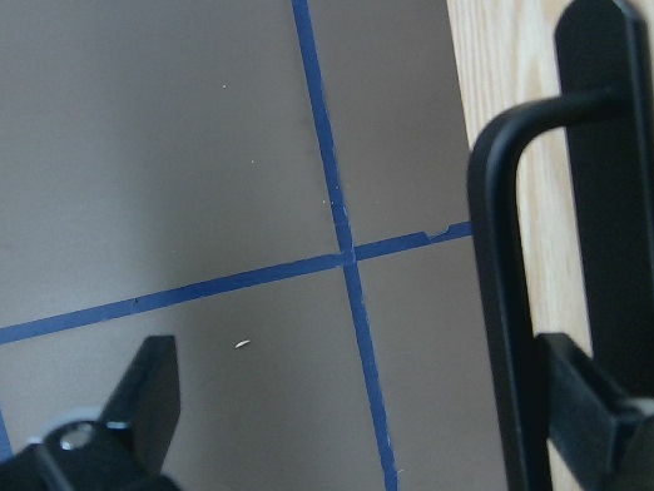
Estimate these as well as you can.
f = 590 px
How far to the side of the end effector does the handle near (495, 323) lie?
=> Should be 1.3 inches to the right.
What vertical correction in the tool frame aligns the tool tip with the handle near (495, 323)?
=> Roughly 0.6 inches up.
